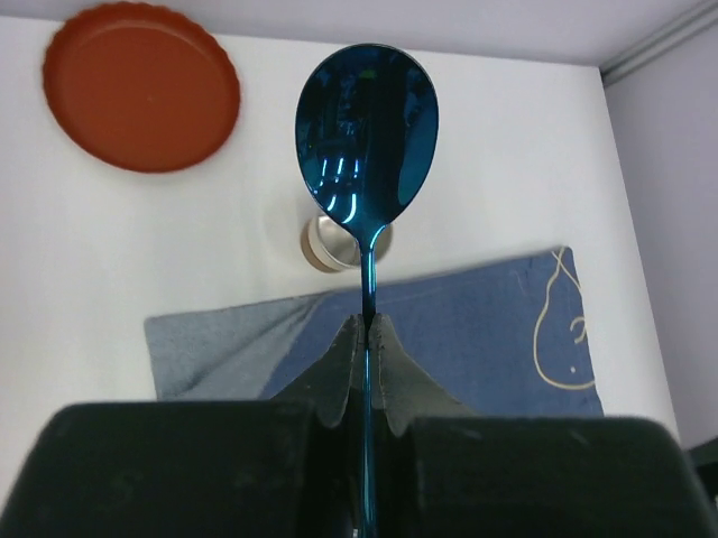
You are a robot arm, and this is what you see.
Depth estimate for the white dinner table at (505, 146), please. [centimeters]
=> Approx. 60.6 cm.
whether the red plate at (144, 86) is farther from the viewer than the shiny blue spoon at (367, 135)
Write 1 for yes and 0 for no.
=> 1
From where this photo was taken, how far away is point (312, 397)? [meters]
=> Approx. 0.080 m.
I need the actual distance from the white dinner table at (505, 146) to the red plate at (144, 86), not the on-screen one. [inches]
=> Approx. 17.7 in.
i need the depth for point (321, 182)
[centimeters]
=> Approx. 12.8 cm.
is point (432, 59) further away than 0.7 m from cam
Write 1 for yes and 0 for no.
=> 0
